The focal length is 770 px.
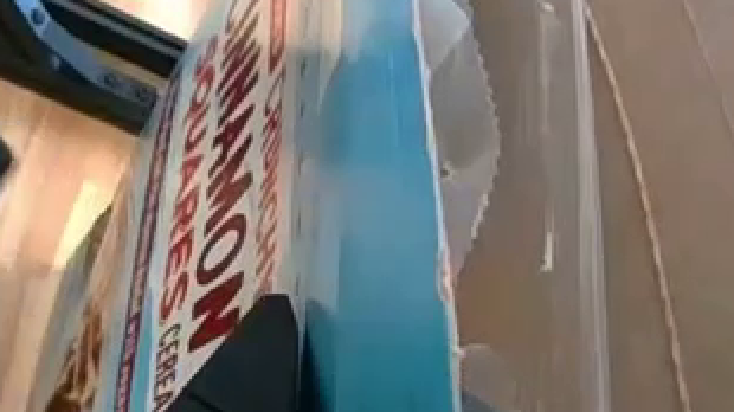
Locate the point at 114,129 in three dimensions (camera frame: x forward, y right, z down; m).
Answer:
(0.454, -0.151, -0.046)

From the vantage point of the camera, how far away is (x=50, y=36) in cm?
41.9

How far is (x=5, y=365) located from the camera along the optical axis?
1.142 ft

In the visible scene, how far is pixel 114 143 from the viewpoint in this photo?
449 mm

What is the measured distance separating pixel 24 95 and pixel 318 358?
1.319 feet

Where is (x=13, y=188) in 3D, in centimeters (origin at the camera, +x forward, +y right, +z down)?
(39.6, -18.8, -1.0)

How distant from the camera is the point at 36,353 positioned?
0.360 m

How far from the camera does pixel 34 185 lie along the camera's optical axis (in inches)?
15.88

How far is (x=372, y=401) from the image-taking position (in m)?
0.076

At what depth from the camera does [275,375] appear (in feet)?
0.264

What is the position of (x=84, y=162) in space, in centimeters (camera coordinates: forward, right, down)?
(43.0, -16.1, -2.5)

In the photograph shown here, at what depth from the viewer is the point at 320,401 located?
8.2 centimetres

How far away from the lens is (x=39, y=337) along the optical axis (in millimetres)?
364
